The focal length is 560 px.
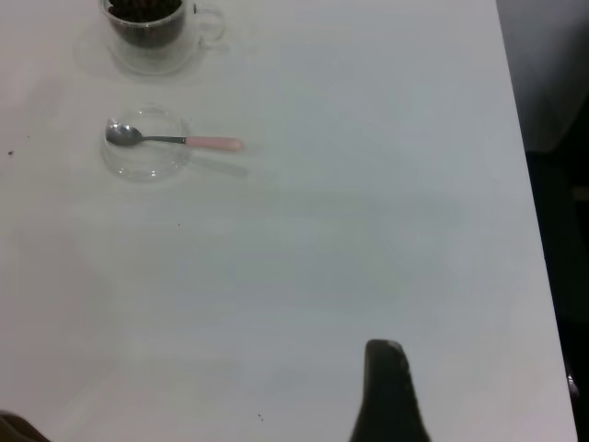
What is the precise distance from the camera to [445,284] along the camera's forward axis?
505 mm

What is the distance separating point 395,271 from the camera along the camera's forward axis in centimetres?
50.9

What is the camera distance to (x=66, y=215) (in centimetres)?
52.1

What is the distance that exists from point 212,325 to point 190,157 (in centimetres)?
17.7

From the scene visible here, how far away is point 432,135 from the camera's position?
1.918 feet

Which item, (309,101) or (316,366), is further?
(309,101)

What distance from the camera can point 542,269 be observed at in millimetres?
518

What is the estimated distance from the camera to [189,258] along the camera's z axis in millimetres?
506

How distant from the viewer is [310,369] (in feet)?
1.518

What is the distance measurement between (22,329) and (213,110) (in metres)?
0.278

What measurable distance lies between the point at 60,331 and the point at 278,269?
190 mm

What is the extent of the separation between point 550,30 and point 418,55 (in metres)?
0.415

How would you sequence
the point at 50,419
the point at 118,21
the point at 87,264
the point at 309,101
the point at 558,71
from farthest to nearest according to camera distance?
the point at 558,71 > the point at 309,101 > the point at 118,21 > the point at 87,264 > the point at 50,419

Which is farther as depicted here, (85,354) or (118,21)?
(118,21)

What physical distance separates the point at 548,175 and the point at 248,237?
24.78 inches

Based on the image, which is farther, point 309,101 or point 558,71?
point 558,71

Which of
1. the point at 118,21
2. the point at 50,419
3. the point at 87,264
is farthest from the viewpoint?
the point at 118,21

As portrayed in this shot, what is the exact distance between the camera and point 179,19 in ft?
1.892

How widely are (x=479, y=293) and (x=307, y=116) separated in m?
0.247

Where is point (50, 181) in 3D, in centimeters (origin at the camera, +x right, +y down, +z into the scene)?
(-22.8, -4.2, 53.7)

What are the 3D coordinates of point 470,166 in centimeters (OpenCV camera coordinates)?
(18.3, -6.0, 56.8)

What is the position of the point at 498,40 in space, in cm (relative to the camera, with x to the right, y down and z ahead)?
(24.2, -21.6, 65.6)

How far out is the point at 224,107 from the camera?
0.591 metres
